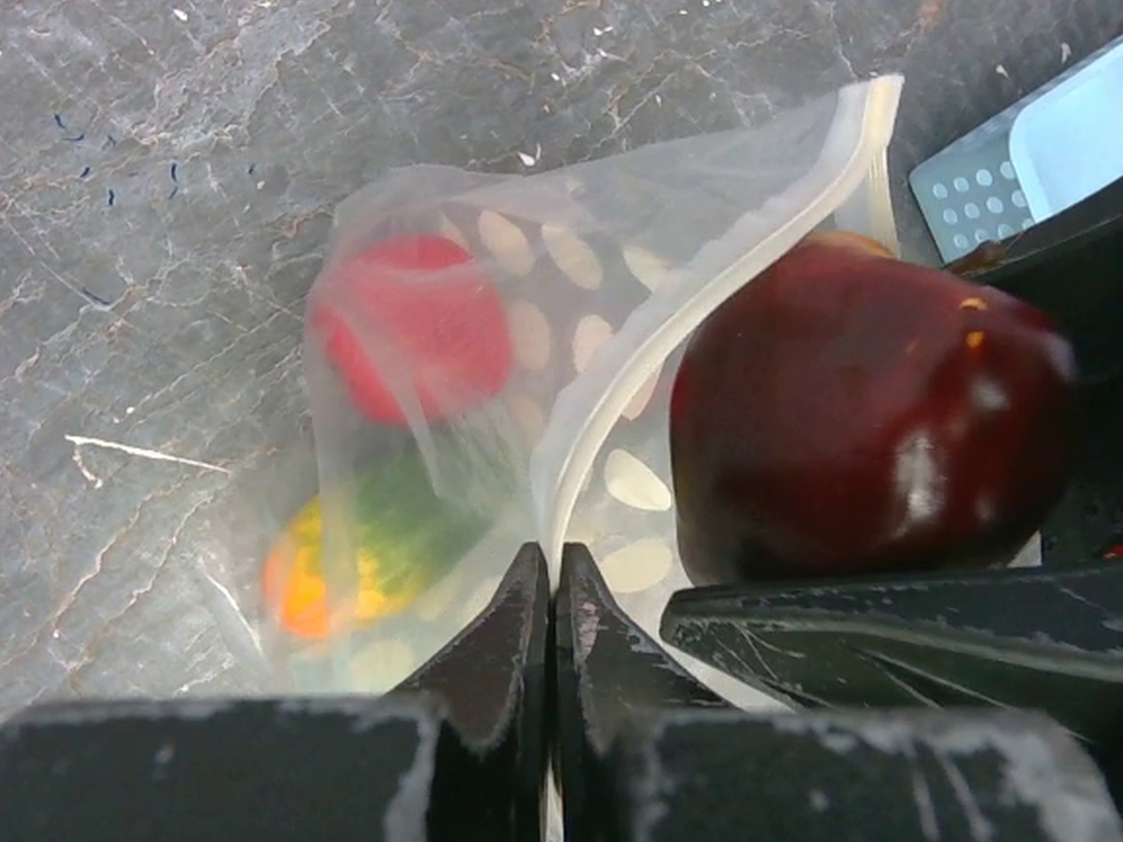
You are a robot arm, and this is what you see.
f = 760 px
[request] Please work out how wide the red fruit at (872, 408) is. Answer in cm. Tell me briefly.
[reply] The span of the red fruit at (872, 408) from edge to edge is 6.9 cm.
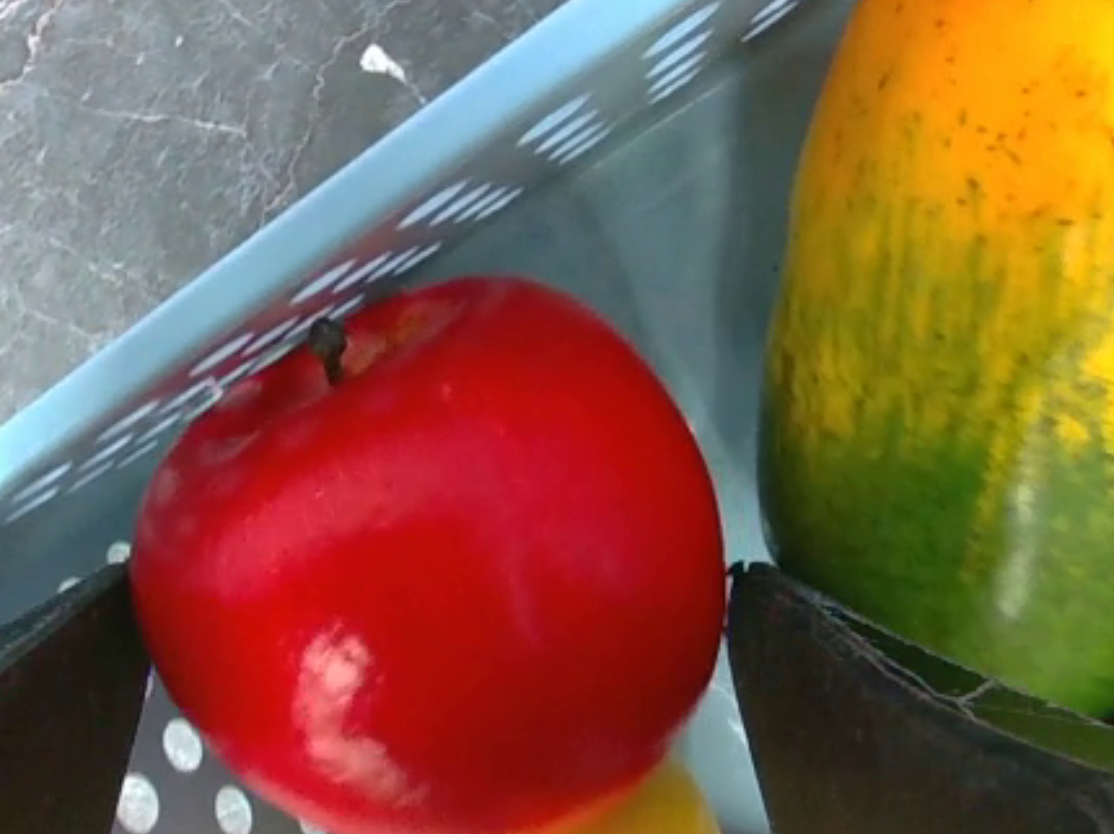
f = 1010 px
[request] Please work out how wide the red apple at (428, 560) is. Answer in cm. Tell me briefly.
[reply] The span of the red apple at (428, 560) from edge to edge is 7.3 cm.
